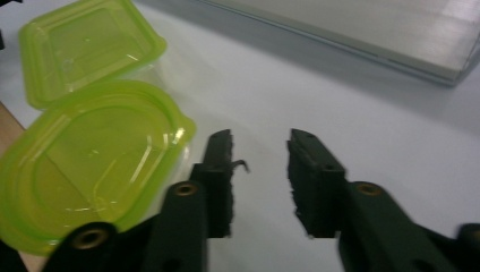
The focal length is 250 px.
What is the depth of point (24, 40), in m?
0.233
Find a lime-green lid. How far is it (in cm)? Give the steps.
Pixel: (88, 42)
Endpoints: (23, 70), (144, 18)
Apparent size = √((144 - 23)² + (70 - 18)²) = 132 px
Physical size ≈ 11.0 cm
Depth = focal length × physical size / apparent size = 250 × 11.0 / 132 = 20.8 cm
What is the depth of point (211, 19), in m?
0.296
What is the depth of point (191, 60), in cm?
26.0
